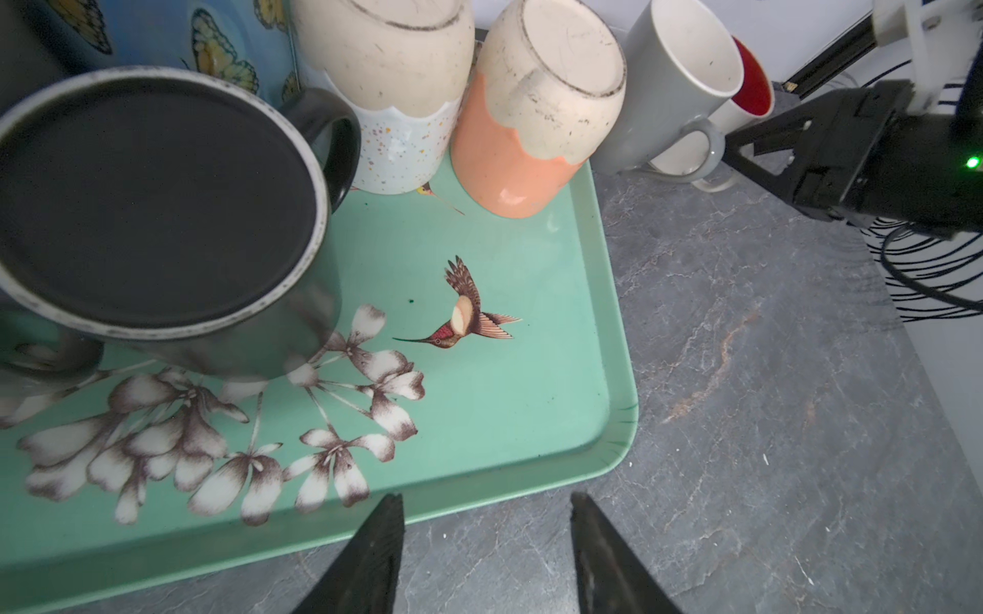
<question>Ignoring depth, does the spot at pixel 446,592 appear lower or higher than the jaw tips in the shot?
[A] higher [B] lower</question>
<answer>B</answer>
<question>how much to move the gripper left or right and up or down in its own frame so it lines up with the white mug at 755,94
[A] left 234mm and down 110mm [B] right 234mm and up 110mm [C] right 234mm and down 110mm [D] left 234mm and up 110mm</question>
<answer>B</answer>
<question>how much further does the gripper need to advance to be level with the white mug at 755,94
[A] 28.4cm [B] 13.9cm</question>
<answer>A</answer>
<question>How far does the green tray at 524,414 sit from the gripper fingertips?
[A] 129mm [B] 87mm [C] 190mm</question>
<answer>A</answer>
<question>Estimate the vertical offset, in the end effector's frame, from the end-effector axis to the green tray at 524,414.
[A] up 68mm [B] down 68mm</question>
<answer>B</answer>
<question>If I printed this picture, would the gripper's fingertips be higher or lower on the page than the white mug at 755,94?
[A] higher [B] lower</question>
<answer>B</answer>
